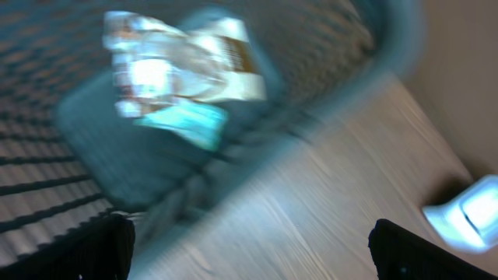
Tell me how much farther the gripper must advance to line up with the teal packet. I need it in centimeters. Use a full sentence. Ignoring sideways offset, the teal packet is ahead of the fingertips along the gripper's axis by 30.6cm.
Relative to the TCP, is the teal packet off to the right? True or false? False
